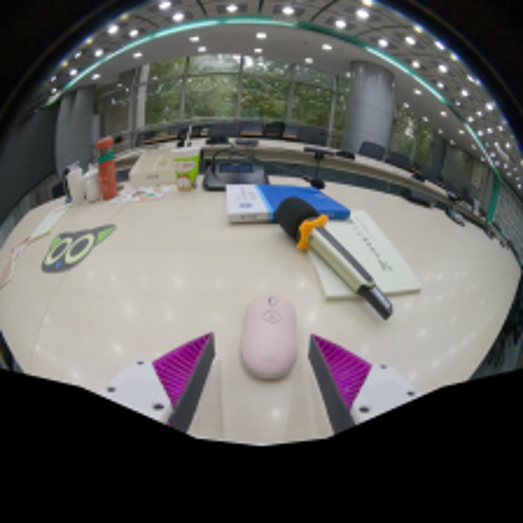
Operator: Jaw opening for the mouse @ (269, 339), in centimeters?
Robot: 5.5 cm.
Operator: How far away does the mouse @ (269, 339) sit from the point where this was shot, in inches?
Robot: 7.4 in.
